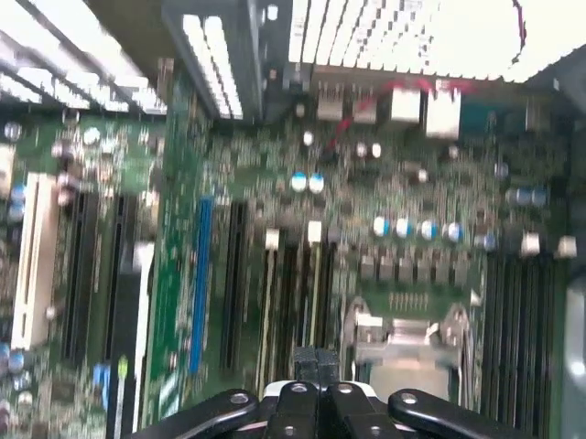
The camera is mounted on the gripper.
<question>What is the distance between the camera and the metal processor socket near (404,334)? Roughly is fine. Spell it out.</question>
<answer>Eight inches</answer>
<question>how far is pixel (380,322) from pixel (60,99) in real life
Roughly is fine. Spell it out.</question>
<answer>Eight inches</answer>
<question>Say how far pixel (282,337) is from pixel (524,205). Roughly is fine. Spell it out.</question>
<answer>Six inches</answer>
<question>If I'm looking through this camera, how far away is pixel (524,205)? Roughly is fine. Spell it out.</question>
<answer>Eight inches</answer>
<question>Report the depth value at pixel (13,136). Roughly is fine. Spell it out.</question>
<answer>Eight inches</answer>
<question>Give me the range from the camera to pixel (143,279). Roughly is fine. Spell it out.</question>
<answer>Five inches</answer>
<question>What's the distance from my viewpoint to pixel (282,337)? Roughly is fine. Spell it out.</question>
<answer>Eight inches</answer>
